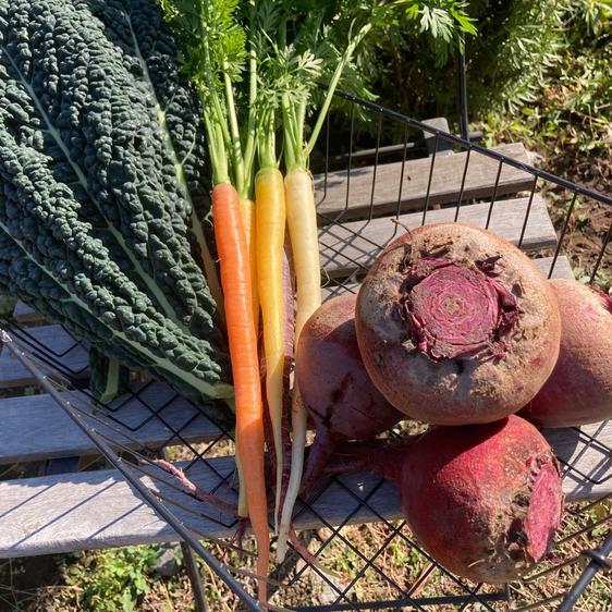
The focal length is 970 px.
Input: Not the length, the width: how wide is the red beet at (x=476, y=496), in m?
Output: About 0.080 m
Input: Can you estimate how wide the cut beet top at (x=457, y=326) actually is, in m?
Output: About 0.095 m
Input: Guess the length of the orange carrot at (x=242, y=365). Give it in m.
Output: About 0.231 m
